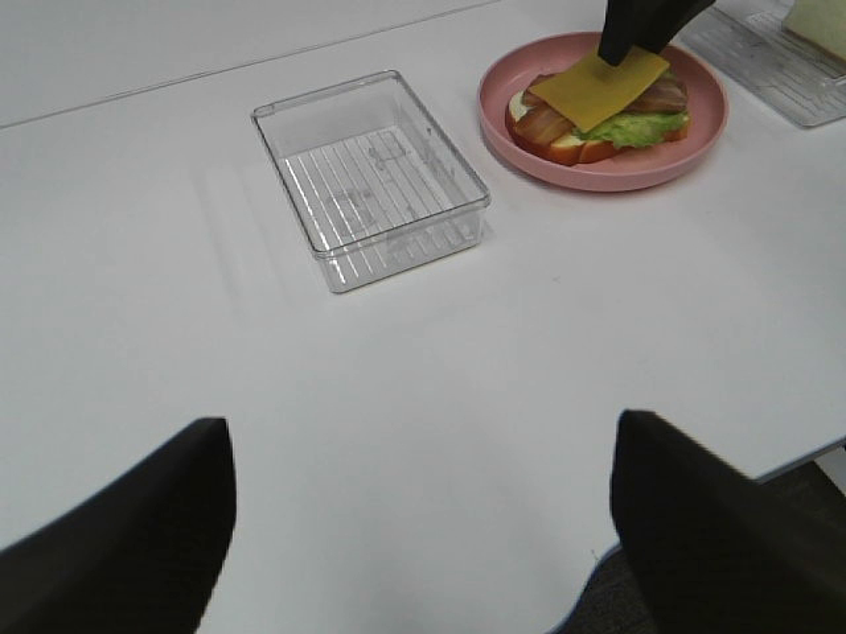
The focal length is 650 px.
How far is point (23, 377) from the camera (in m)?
0.438
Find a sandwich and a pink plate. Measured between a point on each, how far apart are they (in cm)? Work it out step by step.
Sandwich: pixel (653, 115), depth ≈ 54.5 cm
Pink plate: pixel (636, 168), depth ≈ 53.4 cm
Difference in the image plane ≈ 4.9 cm
Depth difference = 54.5 − 53.4 = 1.1 cm
Total distance = √(difference in the image plane² + depth difference²) = √(4.9² + 1.1²) = 5.0 cm
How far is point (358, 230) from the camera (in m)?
0.514
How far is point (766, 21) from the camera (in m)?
0.675
